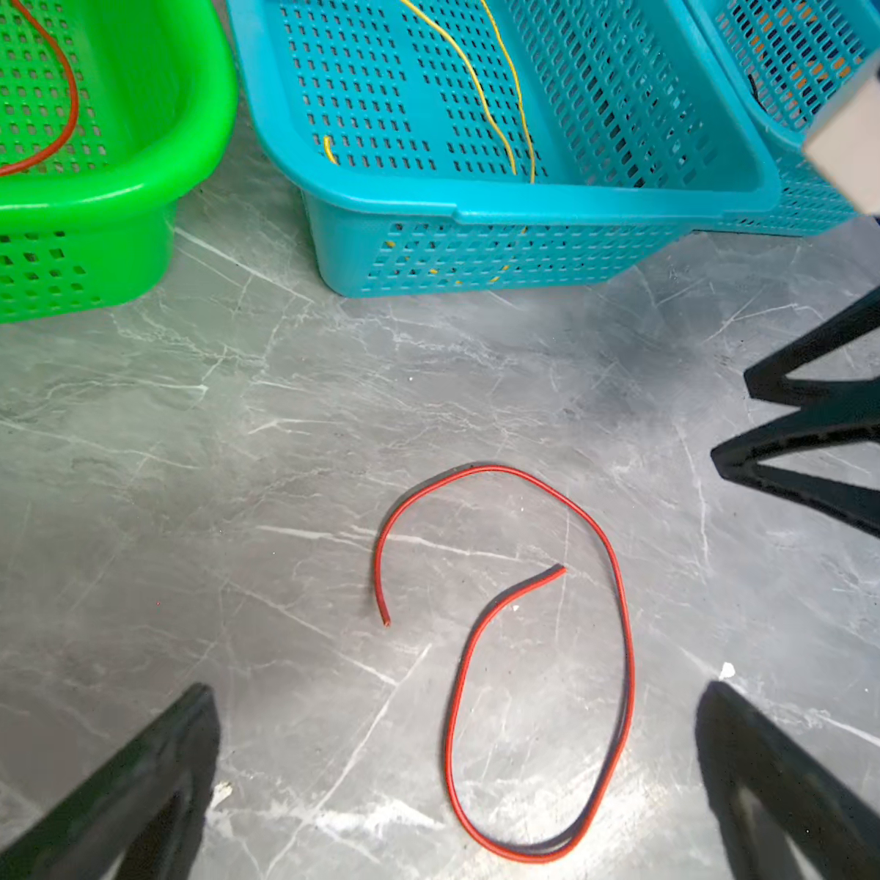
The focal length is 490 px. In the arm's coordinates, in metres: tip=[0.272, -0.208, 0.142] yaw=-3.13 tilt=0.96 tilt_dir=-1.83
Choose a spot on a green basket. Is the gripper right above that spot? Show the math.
Green basket: pixel (20, 224)
Spot straight below the gripper: (357, 695)
Gap right in the image: about -0.117 m
Gap up in the image: about 0.111 m
Image right, in the arm's axes = (cos(yaw), sin(yaw)) = (cos(-3.13), sin(-3.13)) = (-1.000, -0.012)
Image up, in the arm's axes = (-sin(yaw), cos(yaw)) = (0.012, -1.000)
Move = gap right * image right + gap up * image up = -0.117 * (-1.000, -0.012) + 0.111 * (0.012, -1.000) = (0.118, -0.110) m
New position = tip + move = (0.272, -0.208) + (0.118, -0.110) = (0.390, -0.318) m
Length of the move = sqrt(0.118^2 + (-0.110)^2) = 0.161 m
Lined up (within 0.02 m)? 0.161 >= 0.02, so no
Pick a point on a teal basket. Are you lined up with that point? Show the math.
Teal basket: pixel (328, 62)
Spot straight below the gripper: (357, 695)
Gap right in the image: about -0.051 m
Gap up in the image: about 0.352 m
Image right, in the arm's axes = (cos(yaw), sin(yaw)) = (cos(-3.13), sin(-3.13)) = (-1.000, -0.012)
Image up, in the arm's axes = (-sin(yaw), cos(yaw)) = (0.012, -1.000)
Move = gap right * image right + gap up * image up = -0.051 * (-1.000, -0.012) + 0.352 * (0.012, -1.000) = (0.055, -0.351) m
New position = tip + move = (0.272, -0.208) + (0.055, -0.351) = (0.327, -0.559) m
Length of the move = sqrt(0.055^2 + (-0.351)^2) = 0.355 m
Lined up (within 0.02 m)? 0.355 >= 0.02, so no
